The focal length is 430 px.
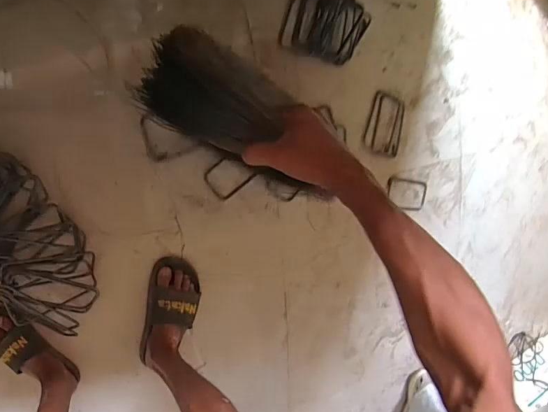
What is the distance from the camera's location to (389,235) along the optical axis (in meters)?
0.39

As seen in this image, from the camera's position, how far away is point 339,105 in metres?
0.96

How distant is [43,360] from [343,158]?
2.423 ft

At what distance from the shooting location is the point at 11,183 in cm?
69.9

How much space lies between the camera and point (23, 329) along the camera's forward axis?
0.73 meters

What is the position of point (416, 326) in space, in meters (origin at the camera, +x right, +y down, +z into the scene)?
(0.133, 0.102, 0.361)

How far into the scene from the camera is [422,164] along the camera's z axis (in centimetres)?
112.1

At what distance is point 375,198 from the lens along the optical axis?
406mm

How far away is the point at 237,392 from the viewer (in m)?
1.07

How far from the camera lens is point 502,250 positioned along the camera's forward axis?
137.4 centimetres

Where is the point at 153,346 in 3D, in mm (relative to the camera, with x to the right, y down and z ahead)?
(-239, 292, 828)

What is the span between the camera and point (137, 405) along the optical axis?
0.92 metres

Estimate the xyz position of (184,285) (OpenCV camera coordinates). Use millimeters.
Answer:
(-188, 170, 890)
